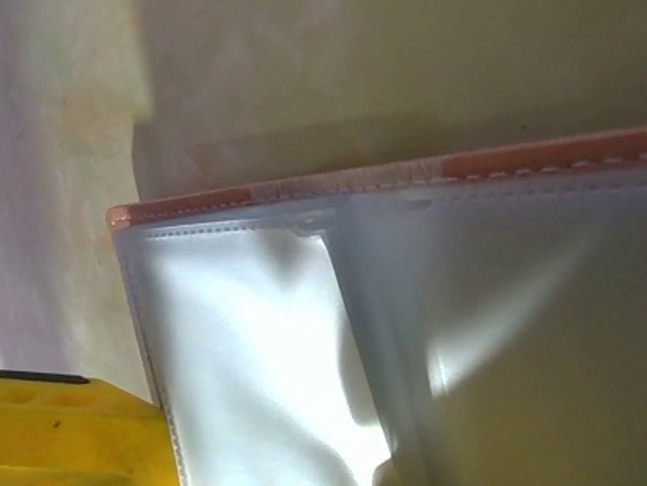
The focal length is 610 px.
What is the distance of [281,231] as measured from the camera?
0.307ft

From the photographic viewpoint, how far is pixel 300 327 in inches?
3.78

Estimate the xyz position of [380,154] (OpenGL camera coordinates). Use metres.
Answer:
(0.008, 0.012, -0.084)

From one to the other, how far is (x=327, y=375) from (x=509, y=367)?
0.033 metres

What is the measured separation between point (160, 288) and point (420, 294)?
6.7 cm

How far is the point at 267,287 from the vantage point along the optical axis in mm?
99

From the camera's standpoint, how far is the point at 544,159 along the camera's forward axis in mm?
64

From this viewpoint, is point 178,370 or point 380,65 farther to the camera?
point 178,370

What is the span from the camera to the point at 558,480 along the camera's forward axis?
6.8cm

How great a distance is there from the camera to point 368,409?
89 millimetres

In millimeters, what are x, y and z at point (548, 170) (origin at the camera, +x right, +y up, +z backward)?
(23, 7, -63)

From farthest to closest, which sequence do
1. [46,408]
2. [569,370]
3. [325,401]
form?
[46,408]
[325,401]
[569,370]

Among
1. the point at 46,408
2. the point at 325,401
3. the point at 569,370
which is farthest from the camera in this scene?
the point at 46,408

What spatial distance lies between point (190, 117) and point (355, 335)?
0.058m

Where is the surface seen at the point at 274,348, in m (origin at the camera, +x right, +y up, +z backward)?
(-0.008, -0.018, -0.103)

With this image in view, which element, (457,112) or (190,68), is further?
(190,68)

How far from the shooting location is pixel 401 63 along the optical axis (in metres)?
0.078

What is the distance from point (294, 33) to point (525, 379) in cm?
5.9

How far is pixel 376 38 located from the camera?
8.1cm

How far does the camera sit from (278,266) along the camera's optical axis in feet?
0.315

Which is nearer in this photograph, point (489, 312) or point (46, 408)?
point (489, 312)

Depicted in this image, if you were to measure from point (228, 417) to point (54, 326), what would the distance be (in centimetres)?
14.5
